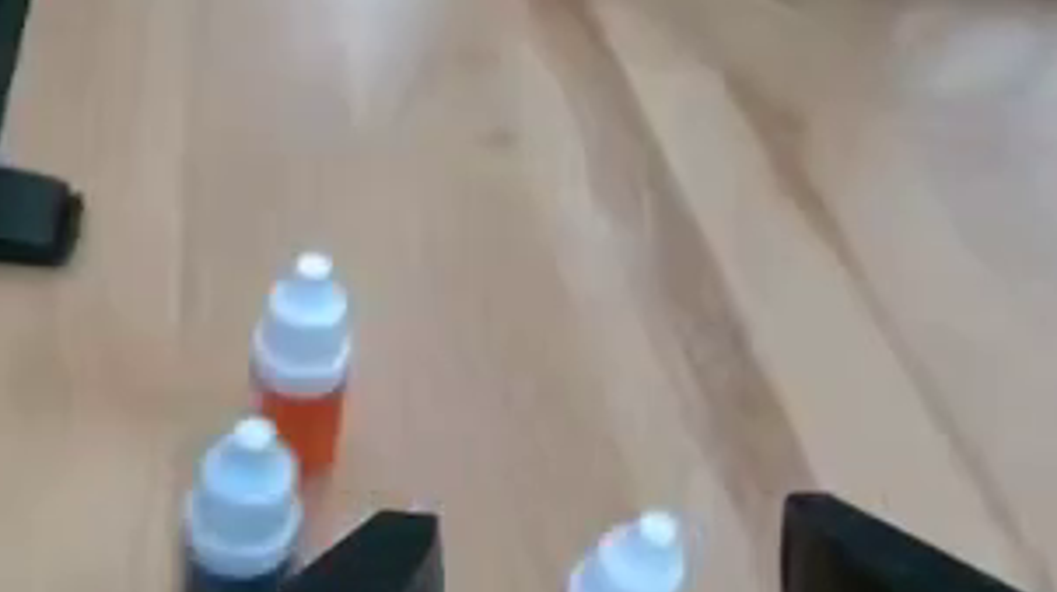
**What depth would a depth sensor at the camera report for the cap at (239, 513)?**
6.7 inches.

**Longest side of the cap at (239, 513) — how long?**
1.0 inches.

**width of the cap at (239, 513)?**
0.7 inches.

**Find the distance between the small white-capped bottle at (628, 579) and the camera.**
6.8 inches.

